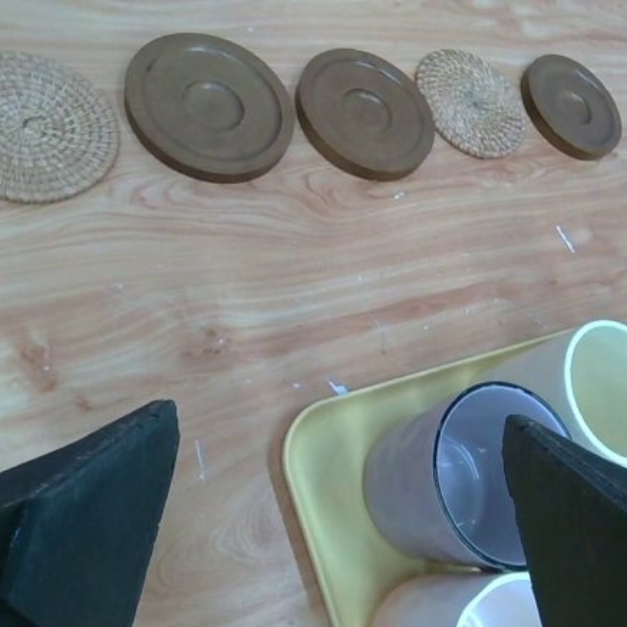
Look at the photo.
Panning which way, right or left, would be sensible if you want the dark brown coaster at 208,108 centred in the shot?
left
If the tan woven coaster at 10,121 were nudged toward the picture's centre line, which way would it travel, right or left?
right
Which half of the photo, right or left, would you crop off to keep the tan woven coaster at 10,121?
right
